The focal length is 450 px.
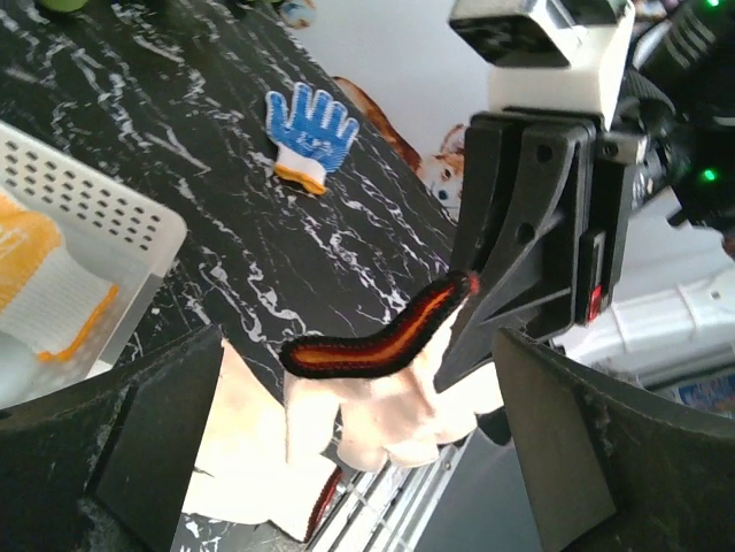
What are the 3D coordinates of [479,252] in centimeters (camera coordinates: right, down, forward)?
(5.5, -1.3, 20.6)

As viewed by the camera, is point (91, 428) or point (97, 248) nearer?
point (91, 428)

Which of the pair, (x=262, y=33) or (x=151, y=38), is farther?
(x=262, y=33)

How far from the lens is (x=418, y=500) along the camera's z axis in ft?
1.609

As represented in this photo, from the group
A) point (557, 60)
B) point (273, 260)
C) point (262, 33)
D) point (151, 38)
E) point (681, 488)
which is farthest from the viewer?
point (262, 33)

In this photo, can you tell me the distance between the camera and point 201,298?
18.20 inches

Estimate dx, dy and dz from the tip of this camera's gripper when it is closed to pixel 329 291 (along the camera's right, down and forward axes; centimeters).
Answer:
(-3.6, -0.5, 40.8)

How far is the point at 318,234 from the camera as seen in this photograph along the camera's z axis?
0.592 meters

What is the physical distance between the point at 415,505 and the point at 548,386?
0.439 m

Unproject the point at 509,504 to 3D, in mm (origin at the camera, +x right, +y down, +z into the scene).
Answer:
(187, 279, 555)

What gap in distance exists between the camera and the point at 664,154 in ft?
0.735

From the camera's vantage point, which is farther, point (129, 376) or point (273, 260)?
point (273, 260)

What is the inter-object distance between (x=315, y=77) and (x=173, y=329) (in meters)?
0.512

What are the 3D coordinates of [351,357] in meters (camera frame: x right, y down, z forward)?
(-0.002, 0.024, 0.142)

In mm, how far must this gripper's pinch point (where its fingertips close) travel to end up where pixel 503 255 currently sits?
84

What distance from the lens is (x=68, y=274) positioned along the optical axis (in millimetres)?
376

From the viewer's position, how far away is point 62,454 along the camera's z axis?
0.071 m

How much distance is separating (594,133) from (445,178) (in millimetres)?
673

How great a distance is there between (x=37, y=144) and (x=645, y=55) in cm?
42.0

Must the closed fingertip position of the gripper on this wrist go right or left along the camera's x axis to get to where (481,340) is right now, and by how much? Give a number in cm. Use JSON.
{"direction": "right", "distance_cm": 5.8}

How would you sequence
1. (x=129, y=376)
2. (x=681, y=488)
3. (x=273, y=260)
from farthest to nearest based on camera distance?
(x=273, y=260)
(x=129, y=376)
(x=681, y=488)

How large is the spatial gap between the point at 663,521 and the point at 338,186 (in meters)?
0.617

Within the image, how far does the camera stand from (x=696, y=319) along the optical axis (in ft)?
1.419

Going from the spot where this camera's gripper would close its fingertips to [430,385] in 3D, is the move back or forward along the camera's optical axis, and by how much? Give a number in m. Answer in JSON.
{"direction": "forward", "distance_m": 0.051}

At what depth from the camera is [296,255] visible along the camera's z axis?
0.555m

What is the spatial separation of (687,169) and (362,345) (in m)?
0.226

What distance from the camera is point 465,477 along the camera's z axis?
0.538 m
